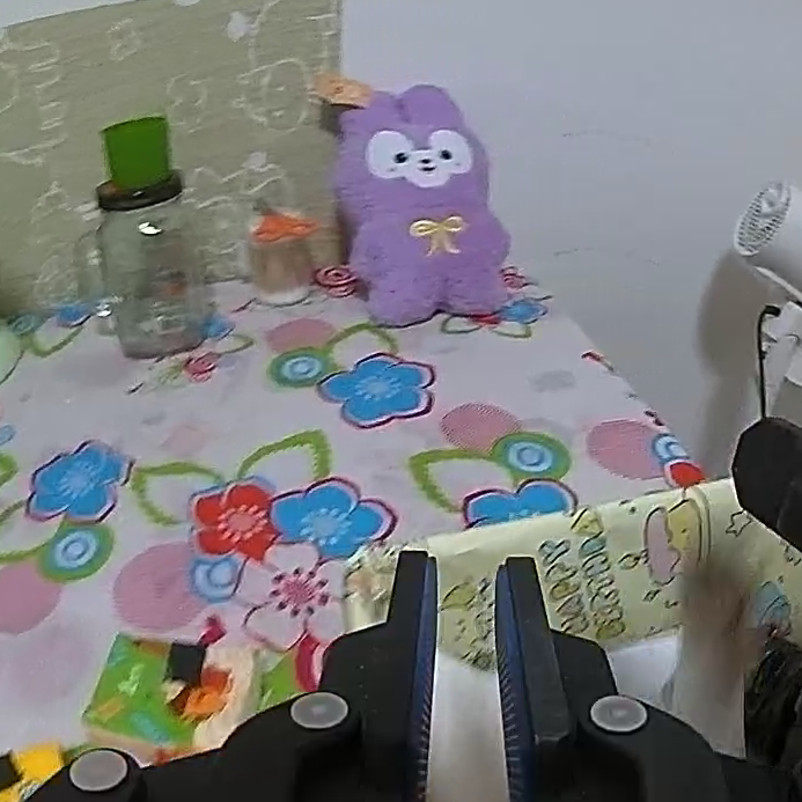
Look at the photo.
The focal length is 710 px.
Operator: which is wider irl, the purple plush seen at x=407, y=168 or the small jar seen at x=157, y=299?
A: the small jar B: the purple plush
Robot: B
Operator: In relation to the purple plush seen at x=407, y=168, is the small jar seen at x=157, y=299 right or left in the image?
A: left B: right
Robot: A
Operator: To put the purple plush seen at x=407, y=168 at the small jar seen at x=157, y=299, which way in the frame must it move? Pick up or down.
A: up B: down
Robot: B
